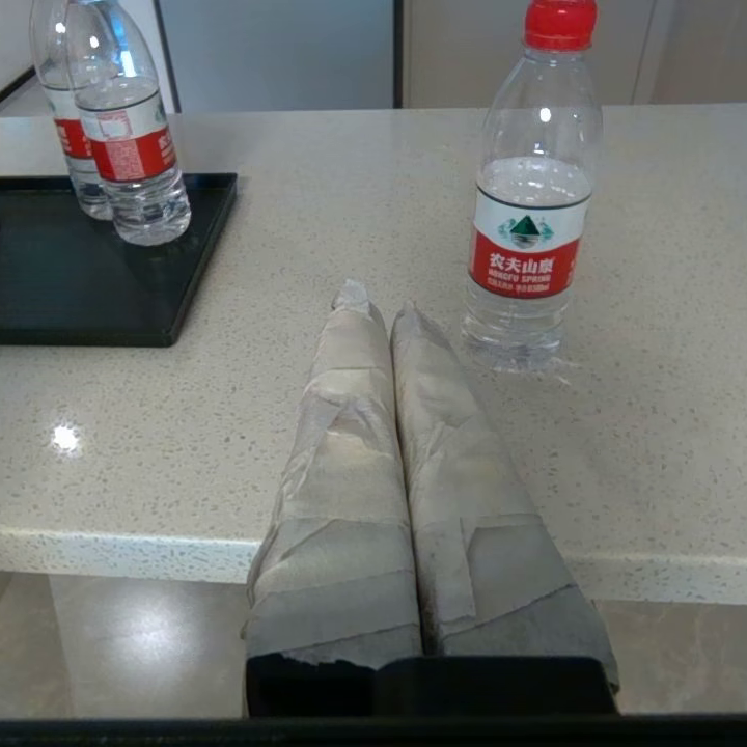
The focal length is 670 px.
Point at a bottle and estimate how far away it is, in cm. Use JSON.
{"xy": [546, 117], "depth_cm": 32.3}
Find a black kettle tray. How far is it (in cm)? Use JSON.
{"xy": [61, 286], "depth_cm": 51.2}
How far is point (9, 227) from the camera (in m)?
0.588
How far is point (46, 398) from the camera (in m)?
0.422
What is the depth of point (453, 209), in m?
0.576
